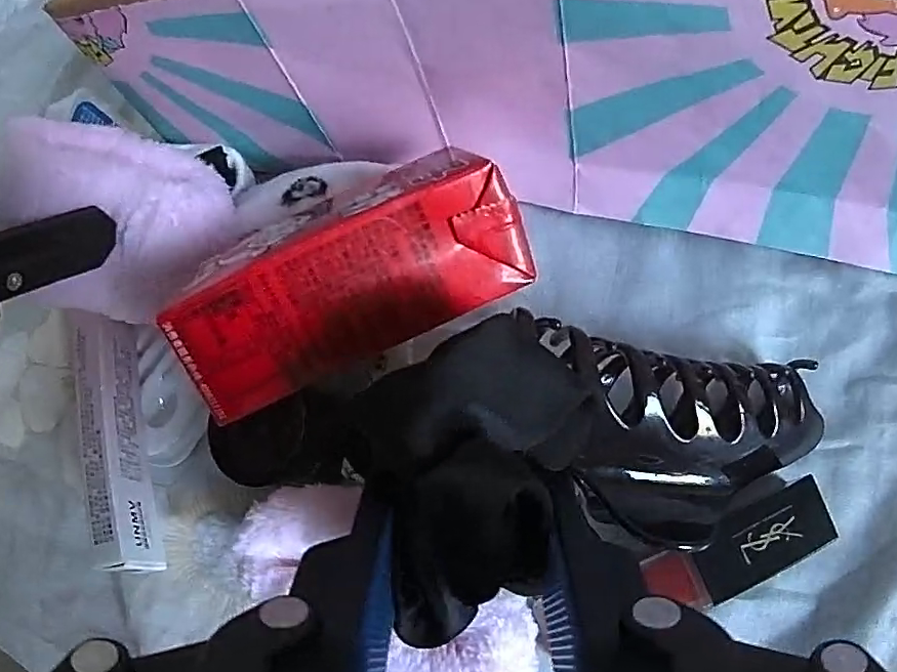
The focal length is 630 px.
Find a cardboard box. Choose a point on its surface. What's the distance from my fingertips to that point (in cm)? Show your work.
Where the fingertips would meet: at (471, 500), depth ≈ 12.9 cm
Cardboard box: at (313, 295), depth ≈ 13.1 cm
Forward = object depth - fingertip depth = 13.1 - 12.9 = 0.2 cm
Right of the fingertips ≈ -3.3 cm
Down from the fingertips ≈ -4.3 cm
Straight-line distance = √(forward² + right² + down²) = √(0.2² + (-3.3)² + (-4.3)²) = 5.4 cm
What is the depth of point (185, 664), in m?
0.07
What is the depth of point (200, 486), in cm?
18.6
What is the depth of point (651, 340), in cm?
17.8
